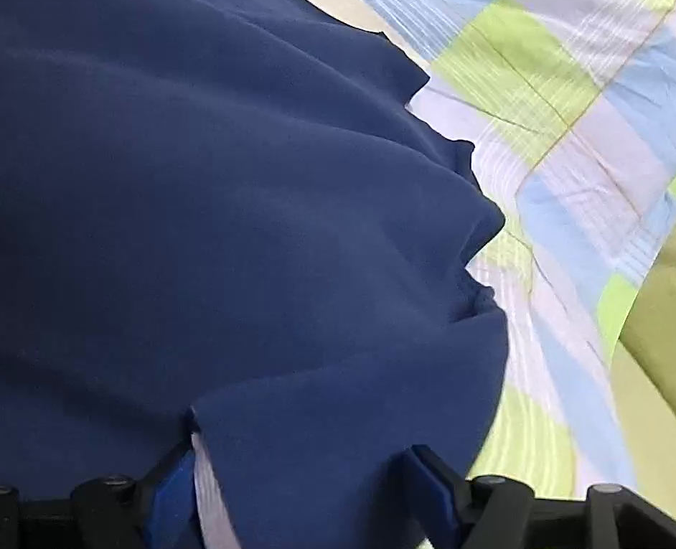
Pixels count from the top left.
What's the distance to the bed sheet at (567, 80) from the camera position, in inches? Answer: The camera is 22.7 in from the bed sheet at (567, 80).
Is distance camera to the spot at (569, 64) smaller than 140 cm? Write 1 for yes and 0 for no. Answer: 1
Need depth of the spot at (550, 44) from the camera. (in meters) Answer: It's 0.570 m away.
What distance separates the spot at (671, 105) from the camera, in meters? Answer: 0.564 m, roughly.
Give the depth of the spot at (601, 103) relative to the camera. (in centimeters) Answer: I'd estimate 57.8 cm.
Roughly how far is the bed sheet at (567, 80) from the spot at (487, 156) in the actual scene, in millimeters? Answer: The distance is about 152 mm.
